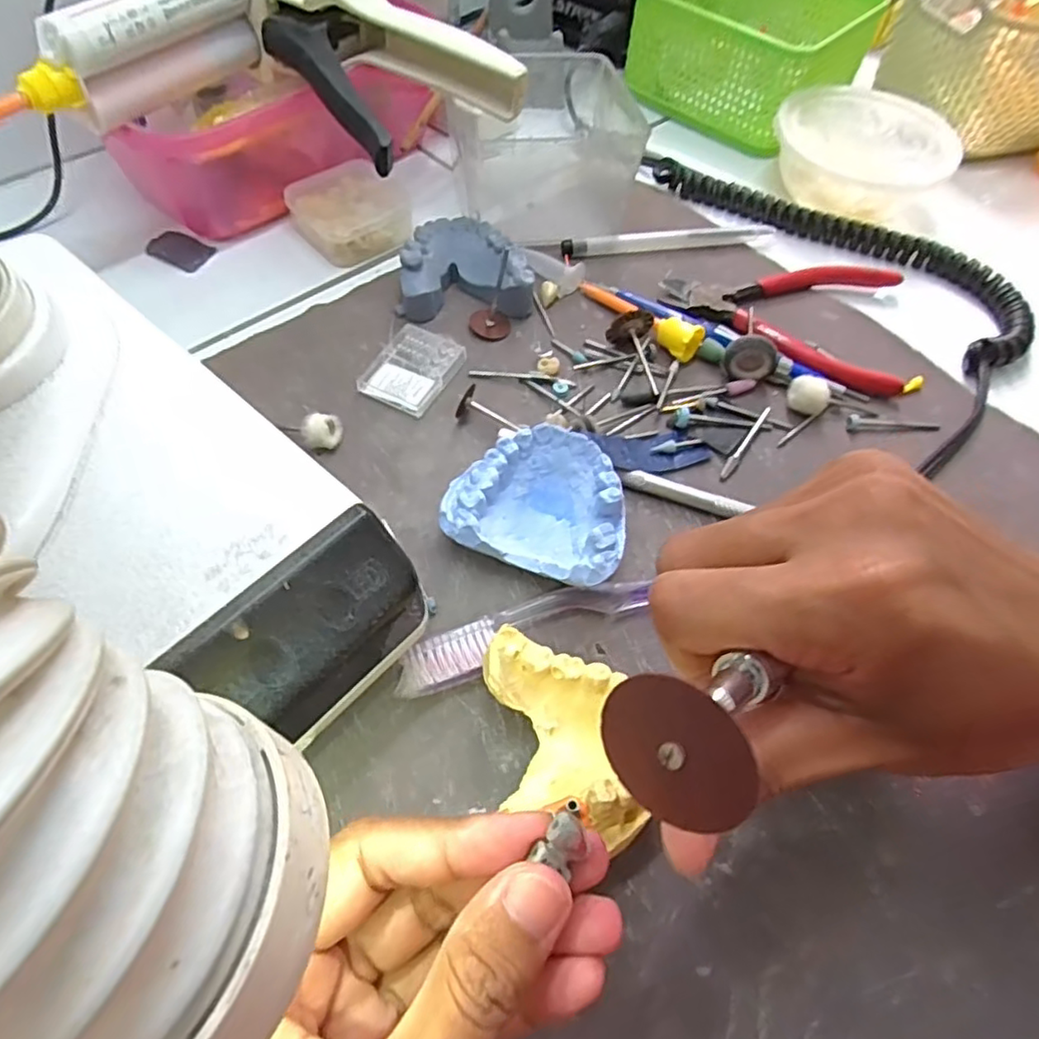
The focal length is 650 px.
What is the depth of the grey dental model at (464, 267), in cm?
33.5
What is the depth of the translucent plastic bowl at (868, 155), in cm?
39.8
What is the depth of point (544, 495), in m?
0.24
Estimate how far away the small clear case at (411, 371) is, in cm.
30.9
